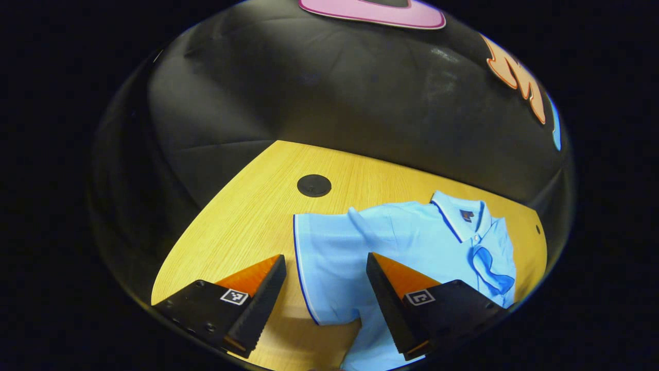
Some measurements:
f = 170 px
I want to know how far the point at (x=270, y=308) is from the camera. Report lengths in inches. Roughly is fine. 3 inches
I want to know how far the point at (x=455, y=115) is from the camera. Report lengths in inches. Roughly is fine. 8 inches
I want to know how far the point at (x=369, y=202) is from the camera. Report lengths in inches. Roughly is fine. 9 inches
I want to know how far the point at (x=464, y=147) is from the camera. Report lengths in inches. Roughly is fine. 9 inches
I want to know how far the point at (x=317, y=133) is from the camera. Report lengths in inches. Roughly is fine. 12 inches
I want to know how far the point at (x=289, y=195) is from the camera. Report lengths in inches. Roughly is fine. 8 inches
